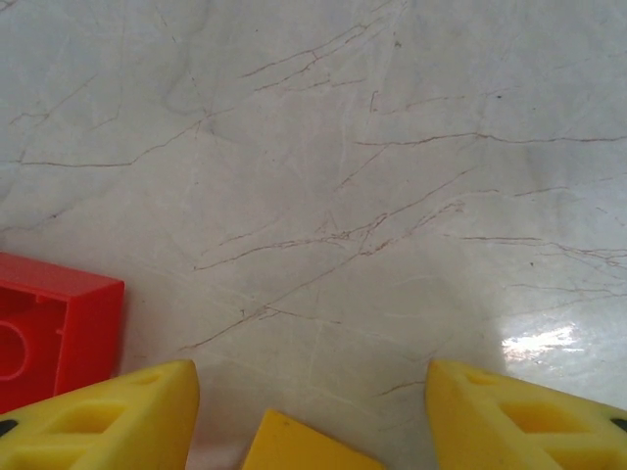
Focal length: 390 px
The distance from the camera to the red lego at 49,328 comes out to 8.6 cm.
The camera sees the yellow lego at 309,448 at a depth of 9.0 cm.
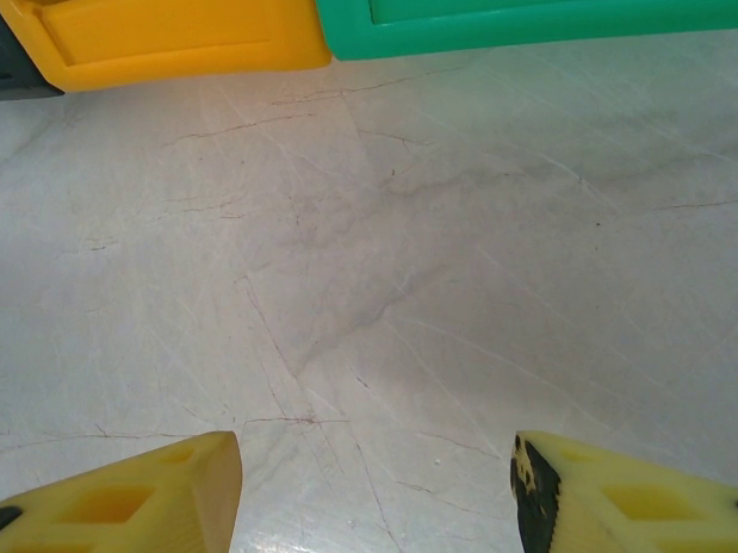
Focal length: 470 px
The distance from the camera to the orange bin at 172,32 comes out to 15.8 cm.
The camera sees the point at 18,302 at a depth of 22.1 cm.
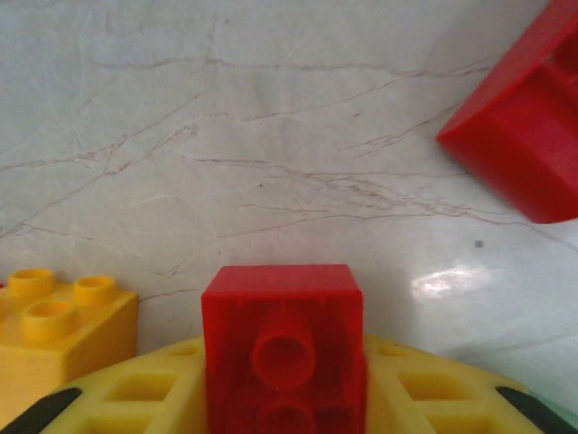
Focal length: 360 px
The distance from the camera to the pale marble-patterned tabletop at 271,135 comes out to 8.7 cm.
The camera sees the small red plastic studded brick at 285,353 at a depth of 6.8 cm.
